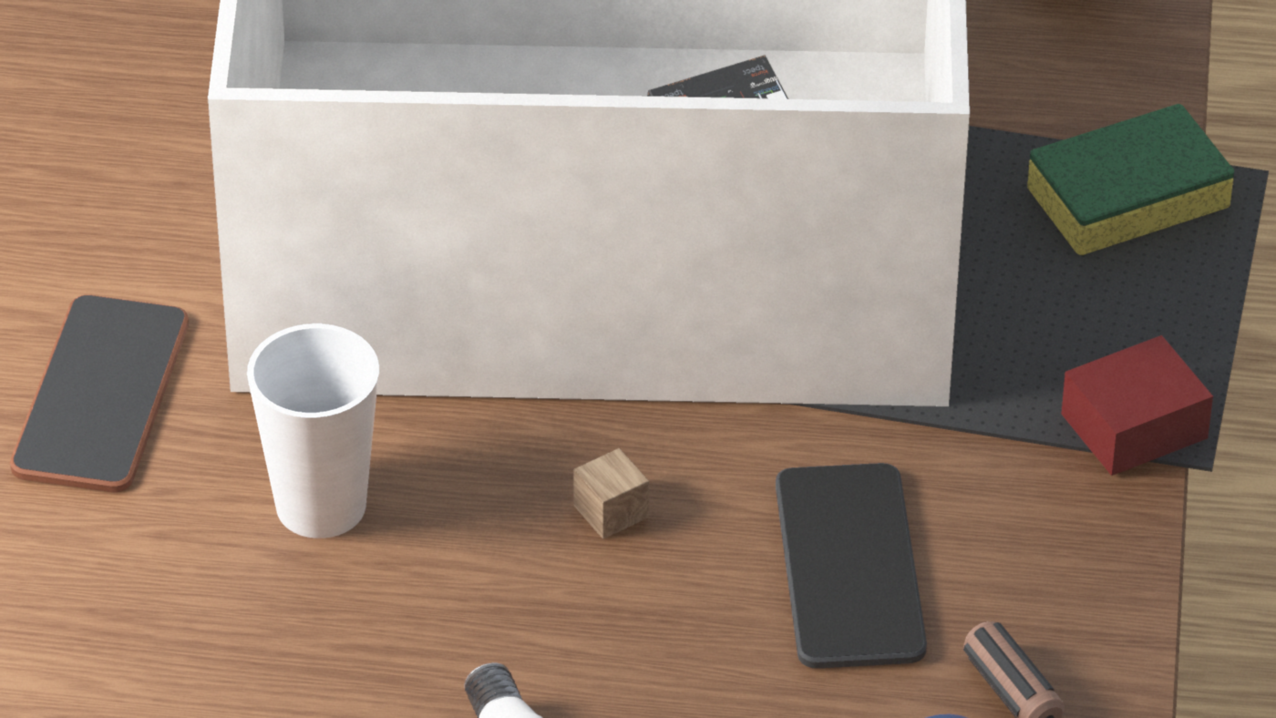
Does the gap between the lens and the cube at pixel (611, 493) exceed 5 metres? No
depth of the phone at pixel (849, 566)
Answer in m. 2.65
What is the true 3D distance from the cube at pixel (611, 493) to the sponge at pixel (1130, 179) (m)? 0.39
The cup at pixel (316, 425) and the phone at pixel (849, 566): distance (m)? 0.30
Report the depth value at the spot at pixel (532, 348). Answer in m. 2.72
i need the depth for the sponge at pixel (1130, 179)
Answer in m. 2.83
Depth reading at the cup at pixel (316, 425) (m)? 2.60
